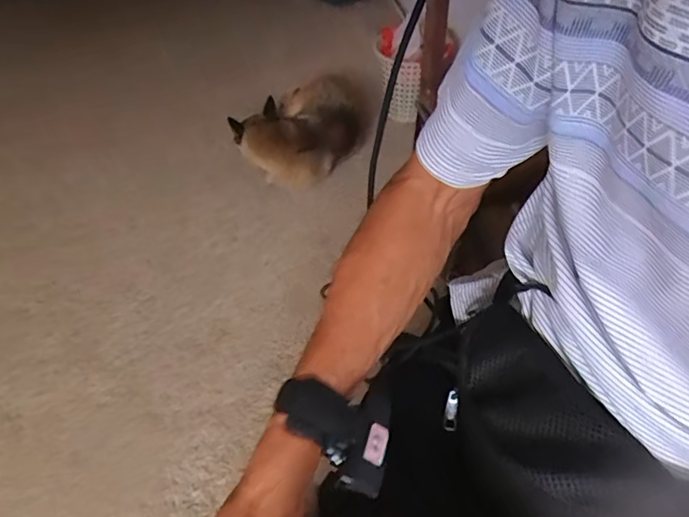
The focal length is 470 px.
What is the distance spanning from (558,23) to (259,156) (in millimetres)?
1176

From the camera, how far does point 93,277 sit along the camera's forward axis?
129.0 cm

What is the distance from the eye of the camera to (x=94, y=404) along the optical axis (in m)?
1.036

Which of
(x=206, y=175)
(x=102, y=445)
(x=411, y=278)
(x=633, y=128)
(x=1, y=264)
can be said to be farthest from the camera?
(x=206, y=175)

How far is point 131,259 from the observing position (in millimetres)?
1350

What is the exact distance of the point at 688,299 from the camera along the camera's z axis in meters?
0.248

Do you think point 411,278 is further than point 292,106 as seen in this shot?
No

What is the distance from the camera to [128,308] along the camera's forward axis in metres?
1.214

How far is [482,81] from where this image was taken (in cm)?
28.4

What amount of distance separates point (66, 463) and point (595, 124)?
1.094m

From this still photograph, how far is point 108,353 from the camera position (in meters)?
1.120

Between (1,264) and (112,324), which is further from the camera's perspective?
(1,264)

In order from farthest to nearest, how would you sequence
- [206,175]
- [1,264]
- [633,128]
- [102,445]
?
[206,175]
[1,264]
[102,445]
[633,128]

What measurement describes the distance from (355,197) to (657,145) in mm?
1162

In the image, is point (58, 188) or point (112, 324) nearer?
point (112, 324)

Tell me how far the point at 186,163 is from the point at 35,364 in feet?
2.515

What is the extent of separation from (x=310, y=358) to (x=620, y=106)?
23.8cm

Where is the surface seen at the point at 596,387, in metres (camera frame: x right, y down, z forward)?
(0.182, 0.093, 0.340)

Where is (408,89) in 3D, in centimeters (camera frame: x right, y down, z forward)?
(20.3, -53.3, 148.1)

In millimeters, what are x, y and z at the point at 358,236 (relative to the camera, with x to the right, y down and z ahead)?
(11, -17, 361)

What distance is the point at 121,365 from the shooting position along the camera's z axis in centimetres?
109.4

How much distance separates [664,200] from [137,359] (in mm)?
1118

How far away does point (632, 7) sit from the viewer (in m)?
0.222
